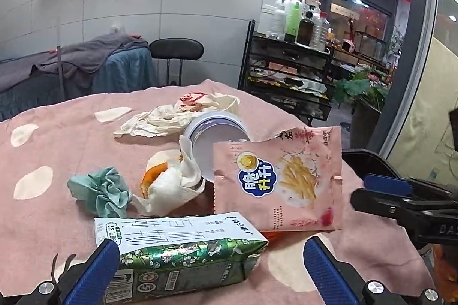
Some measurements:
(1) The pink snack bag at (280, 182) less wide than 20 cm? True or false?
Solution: True
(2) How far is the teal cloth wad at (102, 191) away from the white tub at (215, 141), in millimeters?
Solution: 122 mm
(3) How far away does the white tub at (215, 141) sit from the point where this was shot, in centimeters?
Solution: 23.6 cm
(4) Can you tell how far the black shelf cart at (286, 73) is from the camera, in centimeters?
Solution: 69.7 cm
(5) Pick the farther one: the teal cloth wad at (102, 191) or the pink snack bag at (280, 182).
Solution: The pink snack bag
